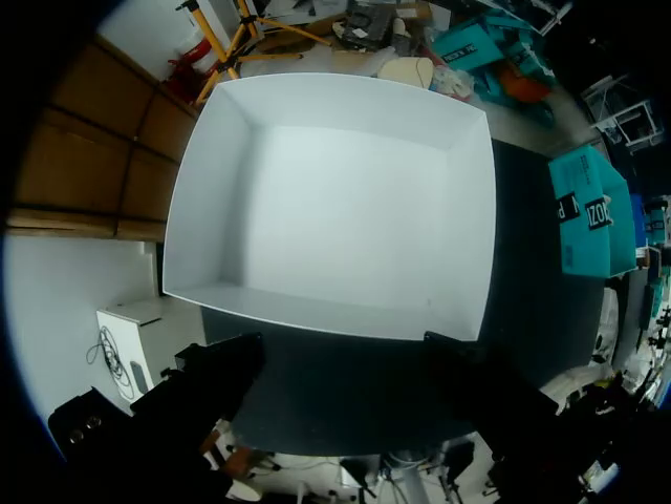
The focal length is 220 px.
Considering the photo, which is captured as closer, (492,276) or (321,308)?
(321,308)

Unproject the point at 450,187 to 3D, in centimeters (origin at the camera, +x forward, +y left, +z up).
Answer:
(32.0, -17.8, 11.7)

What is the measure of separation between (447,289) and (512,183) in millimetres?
287

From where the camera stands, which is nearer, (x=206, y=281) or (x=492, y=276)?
(x=206, y=281)

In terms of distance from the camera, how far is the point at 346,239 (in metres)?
0.34

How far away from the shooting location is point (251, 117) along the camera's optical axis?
304 mm

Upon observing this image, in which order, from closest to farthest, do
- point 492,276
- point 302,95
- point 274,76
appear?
point 274,76 → point 302,95 → point 492,276

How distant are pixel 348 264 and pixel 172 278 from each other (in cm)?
25.6

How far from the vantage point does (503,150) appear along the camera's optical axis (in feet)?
1.12

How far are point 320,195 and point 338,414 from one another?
395mm

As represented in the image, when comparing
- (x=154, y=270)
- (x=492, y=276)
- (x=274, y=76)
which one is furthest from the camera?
(x=154, y=270)

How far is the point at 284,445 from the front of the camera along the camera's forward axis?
0.35m

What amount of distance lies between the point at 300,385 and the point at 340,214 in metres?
0.30

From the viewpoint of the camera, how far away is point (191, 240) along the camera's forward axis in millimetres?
255

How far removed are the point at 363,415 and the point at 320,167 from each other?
453 mm

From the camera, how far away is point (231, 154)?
30.5 cm

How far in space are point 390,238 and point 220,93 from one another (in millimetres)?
346

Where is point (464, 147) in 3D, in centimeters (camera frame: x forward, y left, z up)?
(26.6, -18.5, 16.7)

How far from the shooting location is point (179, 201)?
21.5 centimetres

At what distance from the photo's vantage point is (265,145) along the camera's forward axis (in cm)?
33.8

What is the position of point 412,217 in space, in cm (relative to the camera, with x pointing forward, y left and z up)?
(33.9, -11.3, 6.6)

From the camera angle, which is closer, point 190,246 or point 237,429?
point 190,246

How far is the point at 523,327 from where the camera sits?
343 mm
